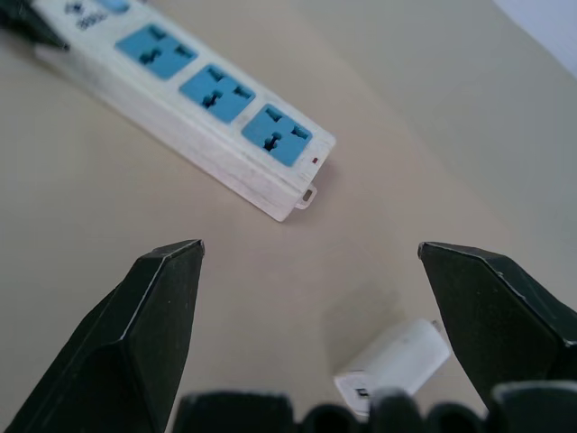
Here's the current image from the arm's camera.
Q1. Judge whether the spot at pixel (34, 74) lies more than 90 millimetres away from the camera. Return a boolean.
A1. true

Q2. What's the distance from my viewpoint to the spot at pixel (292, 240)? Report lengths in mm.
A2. about 233 millimetres

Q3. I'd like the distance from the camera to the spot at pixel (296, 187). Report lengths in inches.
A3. about 8.3 inches

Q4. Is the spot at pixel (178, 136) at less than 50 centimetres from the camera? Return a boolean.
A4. true

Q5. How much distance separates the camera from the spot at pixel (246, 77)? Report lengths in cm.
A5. about 23.2 centimetres

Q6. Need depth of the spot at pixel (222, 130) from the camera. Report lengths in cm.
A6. about 20.4 centimetres

